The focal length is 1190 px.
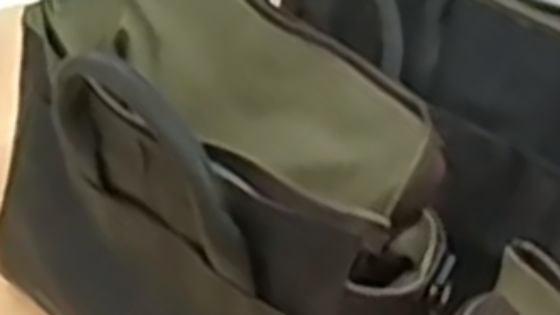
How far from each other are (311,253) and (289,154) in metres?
0.131

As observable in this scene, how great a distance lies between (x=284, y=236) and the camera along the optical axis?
53.7 centimetres

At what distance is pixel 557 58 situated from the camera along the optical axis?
66.3cm

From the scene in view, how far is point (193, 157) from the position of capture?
519 mm

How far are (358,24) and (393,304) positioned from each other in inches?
8.54

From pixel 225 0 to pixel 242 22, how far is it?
16mm

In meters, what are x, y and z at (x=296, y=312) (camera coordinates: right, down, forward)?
(0.007, 0.073, 0.560)

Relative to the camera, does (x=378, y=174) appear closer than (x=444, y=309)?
No

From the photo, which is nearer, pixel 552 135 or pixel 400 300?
pixel 400 300

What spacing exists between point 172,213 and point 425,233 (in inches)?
4.89

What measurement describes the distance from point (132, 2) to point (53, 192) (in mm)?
118

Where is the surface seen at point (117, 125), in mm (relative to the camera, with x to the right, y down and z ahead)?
(-78, -15, 568)

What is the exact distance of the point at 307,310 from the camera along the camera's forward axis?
55.4 cm

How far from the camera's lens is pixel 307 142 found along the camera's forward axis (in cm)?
64.8

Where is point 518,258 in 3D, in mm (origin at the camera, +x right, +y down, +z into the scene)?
(101, 43, 516)

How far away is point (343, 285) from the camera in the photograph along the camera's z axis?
538 mm

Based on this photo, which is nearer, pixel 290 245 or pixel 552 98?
pixel 290 245

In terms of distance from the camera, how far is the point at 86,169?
61.2 cm

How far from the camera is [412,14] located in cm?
66.0

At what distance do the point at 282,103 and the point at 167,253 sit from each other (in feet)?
0.350

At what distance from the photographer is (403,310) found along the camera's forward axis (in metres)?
0.546
